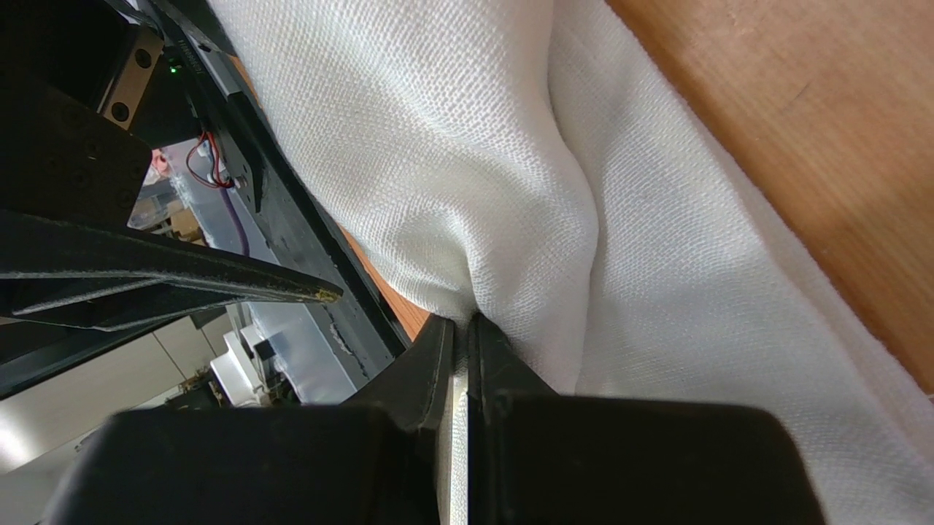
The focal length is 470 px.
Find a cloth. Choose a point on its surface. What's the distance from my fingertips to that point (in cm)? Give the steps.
Where the fingertips would meet: pixel (459, 315), depth ≈ 14.9 cm
Cloth: pixel (498, 144), depth ≈ 9.6 cm
Forward = object depth - fingertip depth = 9.6 - 14.9 = -5.3 cm
Right of the fingertips ≈ 0.8 cm
Down from the fingertips ≈ -4.1 cm
Total distance = √(forward² + right² + down²) = √((-5.3)² + 0.8² + (-4.1)²) = 6.7 cm
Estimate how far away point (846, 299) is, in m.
0.077
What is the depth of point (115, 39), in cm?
15.4
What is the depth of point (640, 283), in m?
0.104
